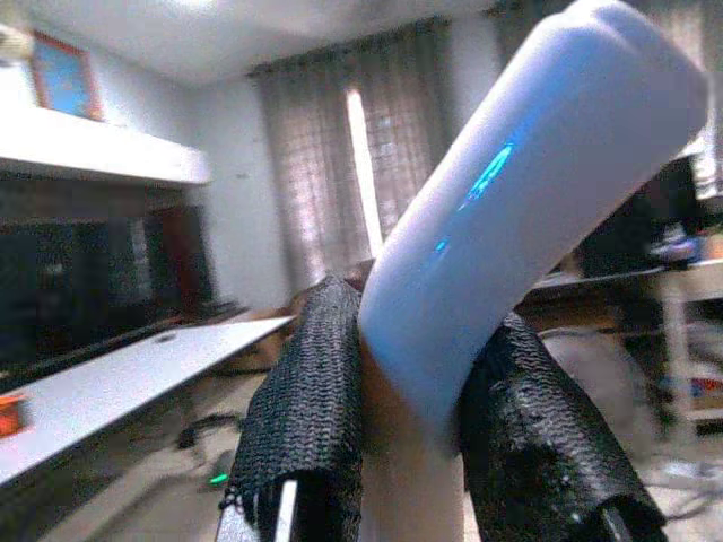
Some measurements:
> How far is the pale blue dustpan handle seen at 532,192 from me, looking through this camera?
6.4 centimeters
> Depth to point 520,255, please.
6.6 centimeters
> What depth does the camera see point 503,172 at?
6.4 centimeters
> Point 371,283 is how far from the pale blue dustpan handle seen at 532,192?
2.9 centimeters
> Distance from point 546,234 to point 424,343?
2.4 centimeters
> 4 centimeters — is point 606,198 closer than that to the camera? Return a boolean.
false
